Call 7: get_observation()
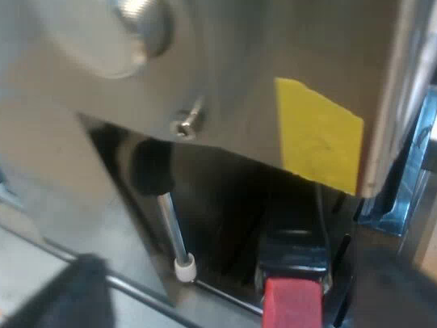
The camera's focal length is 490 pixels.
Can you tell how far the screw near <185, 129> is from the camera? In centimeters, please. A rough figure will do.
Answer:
About 17 cm
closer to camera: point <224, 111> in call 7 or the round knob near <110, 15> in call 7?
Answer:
The round knob near <110, 15> in call 7
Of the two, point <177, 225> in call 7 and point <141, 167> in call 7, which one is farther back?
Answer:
Point <177, 225> in call 7
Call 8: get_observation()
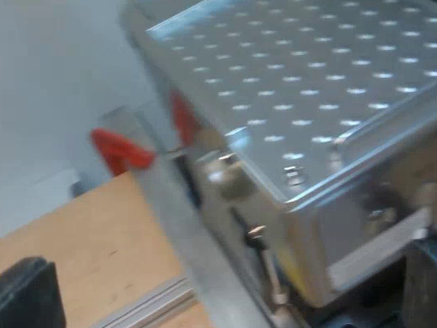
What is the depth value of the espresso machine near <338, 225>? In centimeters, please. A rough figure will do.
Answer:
About 25 cm
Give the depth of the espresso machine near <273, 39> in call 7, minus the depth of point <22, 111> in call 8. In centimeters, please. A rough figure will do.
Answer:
-70 cm
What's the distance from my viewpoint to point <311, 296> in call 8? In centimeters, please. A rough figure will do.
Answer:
About 28 cm
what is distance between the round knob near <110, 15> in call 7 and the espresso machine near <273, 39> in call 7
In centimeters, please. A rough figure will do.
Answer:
About 4 cm
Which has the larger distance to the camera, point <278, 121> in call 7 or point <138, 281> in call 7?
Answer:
Point <138, 281> in call 7
